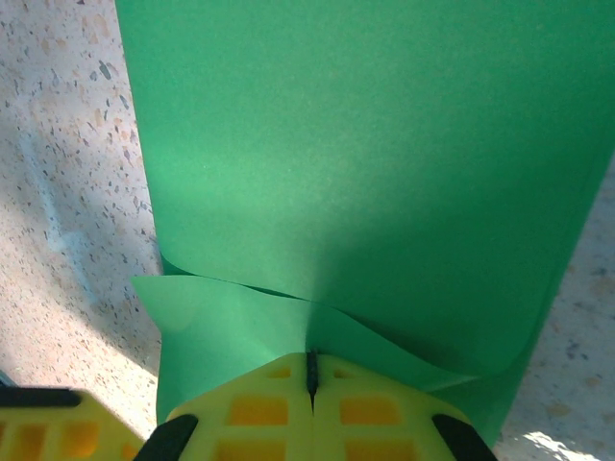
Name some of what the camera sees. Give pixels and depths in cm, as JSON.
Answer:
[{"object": "table", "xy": [58, 192], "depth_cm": 13.8}]

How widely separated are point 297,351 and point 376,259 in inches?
1.44

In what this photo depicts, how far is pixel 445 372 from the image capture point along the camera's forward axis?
73 mm

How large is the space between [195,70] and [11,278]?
0.21 m

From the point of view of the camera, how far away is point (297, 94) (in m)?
0.07

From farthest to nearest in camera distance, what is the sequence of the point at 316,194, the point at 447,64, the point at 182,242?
1. the point at 182,242
2. the point at 316,194
3. the point at 447,64

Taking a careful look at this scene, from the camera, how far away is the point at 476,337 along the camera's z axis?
67mm

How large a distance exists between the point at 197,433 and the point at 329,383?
26 mm

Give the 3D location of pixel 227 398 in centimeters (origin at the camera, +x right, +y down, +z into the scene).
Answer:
(-1.5, 3.0, 6.9)

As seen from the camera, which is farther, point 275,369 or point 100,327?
point 100,327

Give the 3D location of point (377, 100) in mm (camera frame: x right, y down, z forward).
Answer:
(11, -22, 61)

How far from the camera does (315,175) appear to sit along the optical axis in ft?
0.24

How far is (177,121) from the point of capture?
8.8cm

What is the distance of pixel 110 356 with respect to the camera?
172mm

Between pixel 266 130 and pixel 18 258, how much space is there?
0.613 feet

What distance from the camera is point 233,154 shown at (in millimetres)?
82

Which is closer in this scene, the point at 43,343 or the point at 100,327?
the point at 100,327

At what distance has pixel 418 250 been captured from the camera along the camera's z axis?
67mm
